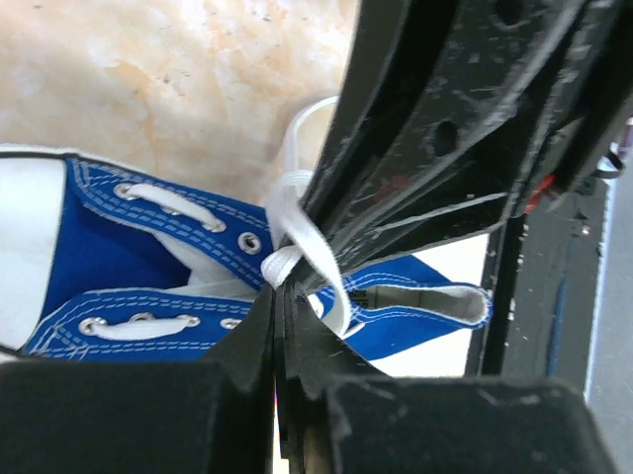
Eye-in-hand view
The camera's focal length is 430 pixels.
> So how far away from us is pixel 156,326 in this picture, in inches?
6.2 in
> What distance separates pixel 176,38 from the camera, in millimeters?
212 mm
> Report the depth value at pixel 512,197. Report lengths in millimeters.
140 mm
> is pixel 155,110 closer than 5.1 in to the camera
Nope
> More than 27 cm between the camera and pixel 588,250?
Yep
